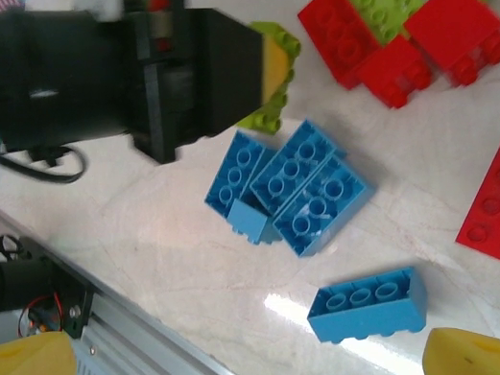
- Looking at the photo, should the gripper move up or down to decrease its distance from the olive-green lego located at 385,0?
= up
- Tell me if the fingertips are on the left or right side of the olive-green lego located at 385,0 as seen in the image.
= left
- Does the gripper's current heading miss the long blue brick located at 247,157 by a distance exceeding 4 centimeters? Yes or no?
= No.
